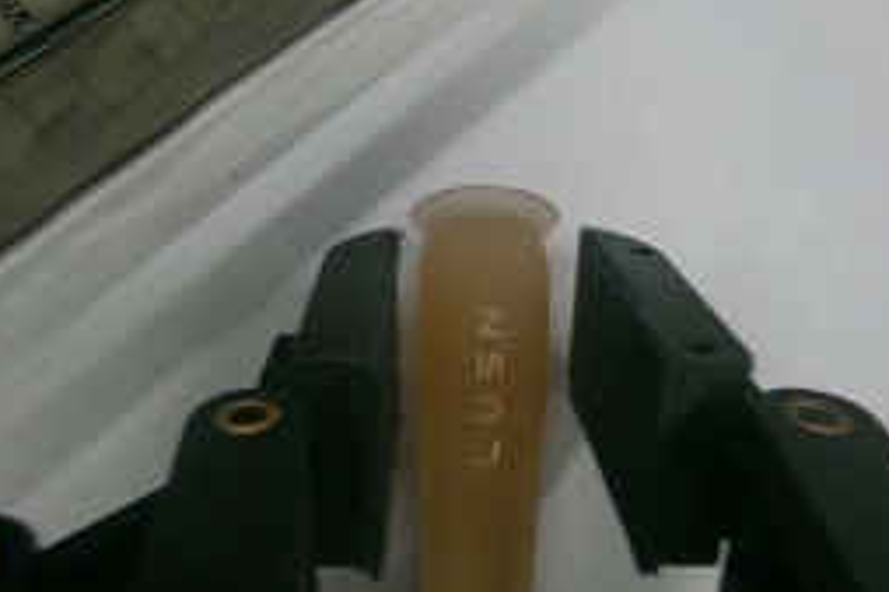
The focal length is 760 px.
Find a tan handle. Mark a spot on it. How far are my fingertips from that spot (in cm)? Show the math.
Where the fingertips would meet: at (489, 289), depth ≈ 11.2 cm
Tan handle: at (481, 404), depth ≈ 8.4 cm
Forward = object depth - fingertip depth = 8.4 - 11.2 = -2.8 cm
Right of the fingertips ≈ -0.4 cm
Down from the fingertips ≈ 1.1 cm
Total distance = sqrt(forward^2 + right^2 + down^2) = sqrt((-2.8)^2 + (-0.4)^2 + 1.1^2) = 3.0 cm
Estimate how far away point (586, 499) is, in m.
0.10
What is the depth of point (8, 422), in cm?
10.6
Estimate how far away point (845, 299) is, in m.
0.12
